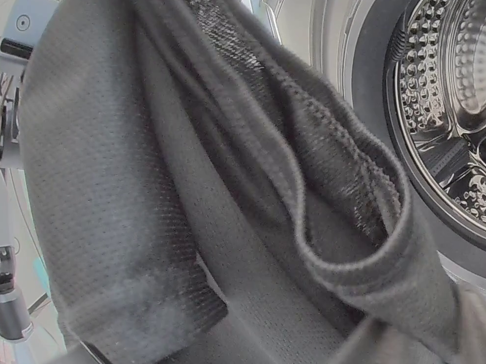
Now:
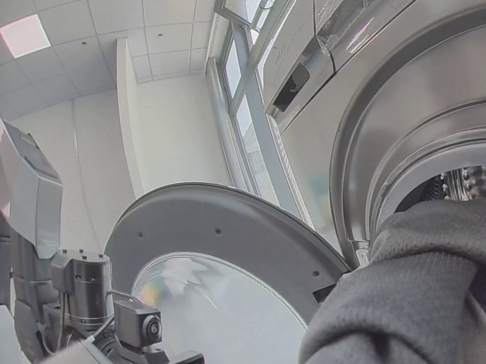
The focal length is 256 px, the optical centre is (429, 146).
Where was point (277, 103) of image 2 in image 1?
out of view
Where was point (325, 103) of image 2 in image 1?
out of view
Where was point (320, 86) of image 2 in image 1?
out of view
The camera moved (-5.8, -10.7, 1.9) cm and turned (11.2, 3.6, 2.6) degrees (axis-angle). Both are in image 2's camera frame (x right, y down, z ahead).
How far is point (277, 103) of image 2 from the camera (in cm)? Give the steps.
In image 1: out of view, so can't triangulate
Depth ≈ 31.4 cm
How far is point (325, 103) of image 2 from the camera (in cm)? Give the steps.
In image 1: out of view, so can't triangulate
Depth ≈ 24.1 cm
